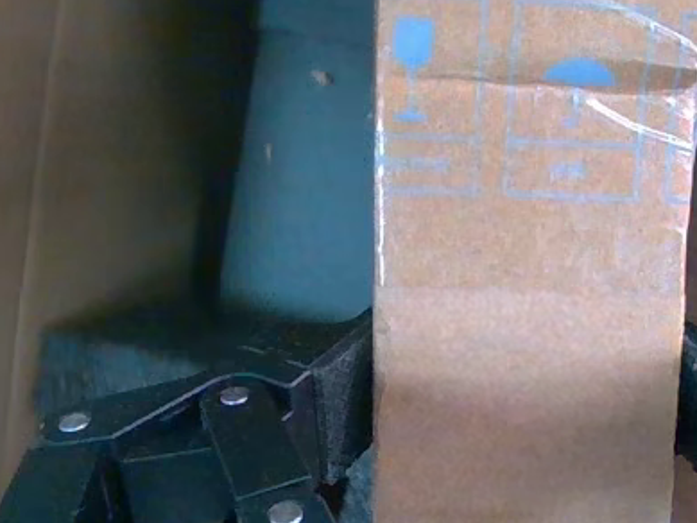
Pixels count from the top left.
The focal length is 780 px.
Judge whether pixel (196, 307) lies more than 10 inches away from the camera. yes
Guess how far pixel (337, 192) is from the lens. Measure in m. It's about 0.433 metres away.
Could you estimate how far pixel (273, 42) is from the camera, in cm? I'd estimate 42.6 centimetres.
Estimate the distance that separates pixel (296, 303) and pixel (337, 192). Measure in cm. I get 6.7 centimetres.
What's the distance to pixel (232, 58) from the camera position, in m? I'd say 0.427 metres.
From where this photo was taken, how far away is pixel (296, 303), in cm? 44.8 centimetres, roughly.
